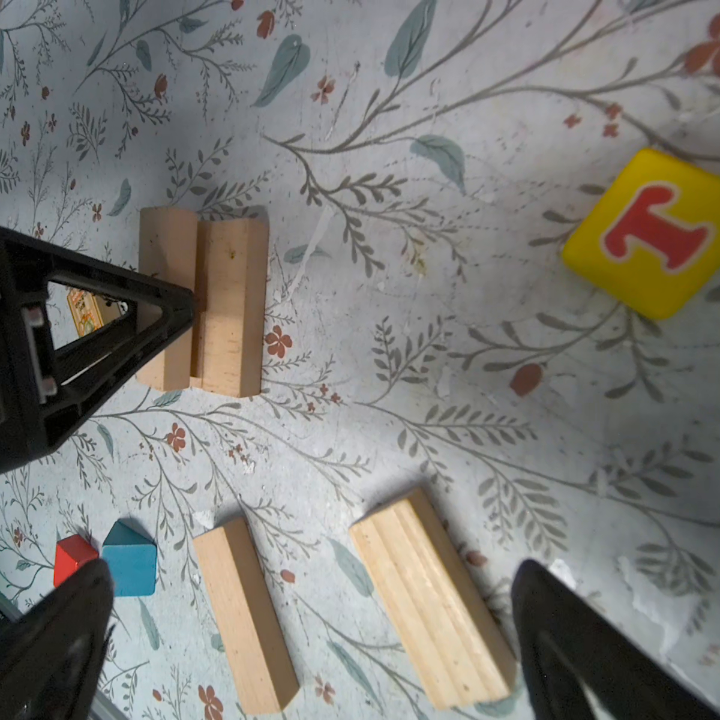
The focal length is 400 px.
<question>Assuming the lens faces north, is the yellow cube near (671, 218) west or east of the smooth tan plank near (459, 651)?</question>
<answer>east</answer>
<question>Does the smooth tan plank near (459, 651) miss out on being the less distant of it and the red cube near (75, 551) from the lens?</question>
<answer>no</answer>
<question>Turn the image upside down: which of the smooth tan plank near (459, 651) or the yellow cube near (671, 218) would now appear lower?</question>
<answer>the yellow cube</answer>
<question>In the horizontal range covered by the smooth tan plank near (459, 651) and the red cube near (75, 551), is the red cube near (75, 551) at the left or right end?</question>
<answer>left</answer>
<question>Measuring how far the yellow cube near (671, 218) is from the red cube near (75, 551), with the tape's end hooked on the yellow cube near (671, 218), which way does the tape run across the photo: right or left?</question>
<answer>left</answer>
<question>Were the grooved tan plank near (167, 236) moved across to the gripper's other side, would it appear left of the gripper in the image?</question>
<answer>no</answer>
